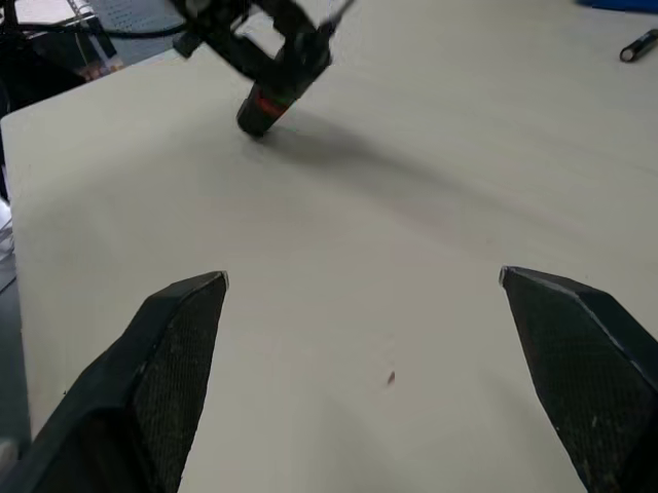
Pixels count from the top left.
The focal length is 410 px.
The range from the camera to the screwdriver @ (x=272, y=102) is thirty-two centimetres.
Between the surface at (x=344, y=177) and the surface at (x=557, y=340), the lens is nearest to the surface at (x=557, y=340).
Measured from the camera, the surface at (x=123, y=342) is six centimetres away.
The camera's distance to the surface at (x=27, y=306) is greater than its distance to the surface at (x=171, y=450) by twenty-two centimetres.
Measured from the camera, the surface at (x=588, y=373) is seven centimetres away.
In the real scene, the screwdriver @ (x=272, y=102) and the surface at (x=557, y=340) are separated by twenty-nine centimetres, point to point.
